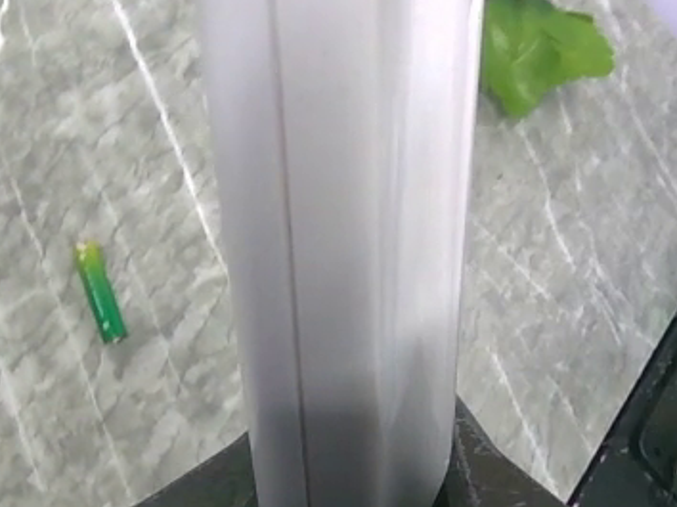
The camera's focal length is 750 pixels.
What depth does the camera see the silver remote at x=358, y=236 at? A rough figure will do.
around 61mm
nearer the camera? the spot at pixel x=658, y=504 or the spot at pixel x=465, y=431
the spot at pixel x=465, y=431
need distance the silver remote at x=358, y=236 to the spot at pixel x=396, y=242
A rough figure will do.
around 4mm
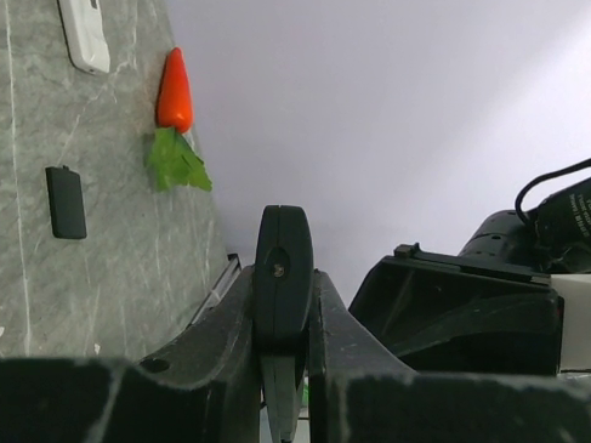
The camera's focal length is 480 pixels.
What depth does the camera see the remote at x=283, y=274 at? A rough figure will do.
around 107mm
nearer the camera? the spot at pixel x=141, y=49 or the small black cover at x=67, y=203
the small black cover at x=67, y=203
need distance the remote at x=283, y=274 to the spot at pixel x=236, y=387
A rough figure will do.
around 32mm
